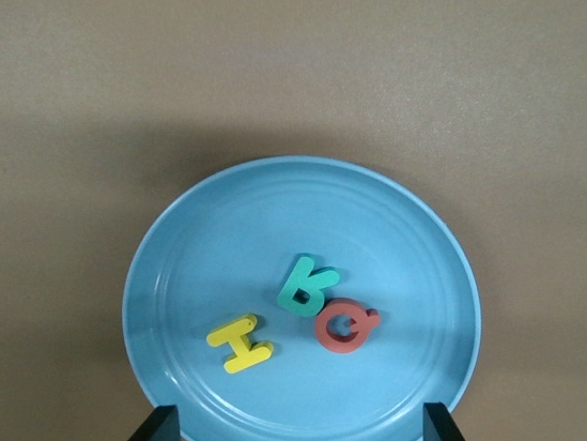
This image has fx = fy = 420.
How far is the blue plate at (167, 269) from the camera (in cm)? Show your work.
Physical size: about 19.3 cm
Edge pixels: (122, 319), (480, 319)
Size in pixels = 480 - 122 = 358 px
Distance from the camera = focal length * physical size / size in pixels = 420 * 19.3 / 358 = 22.6 cm
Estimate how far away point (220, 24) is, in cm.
20.5
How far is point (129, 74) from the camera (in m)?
0.21
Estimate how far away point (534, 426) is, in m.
0.27
